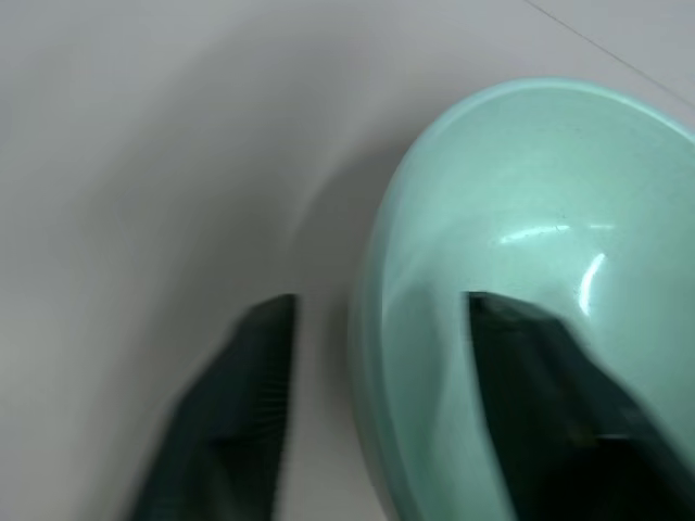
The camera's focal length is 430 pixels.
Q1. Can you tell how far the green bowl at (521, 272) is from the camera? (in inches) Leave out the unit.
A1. 5.7

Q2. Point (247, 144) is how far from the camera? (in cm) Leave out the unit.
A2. 14.6

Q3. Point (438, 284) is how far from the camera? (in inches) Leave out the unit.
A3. 5.0

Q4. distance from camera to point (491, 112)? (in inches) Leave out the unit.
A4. 4.3

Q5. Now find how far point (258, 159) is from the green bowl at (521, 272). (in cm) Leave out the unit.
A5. 9.7

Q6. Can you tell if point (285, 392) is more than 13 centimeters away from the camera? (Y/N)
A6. N.

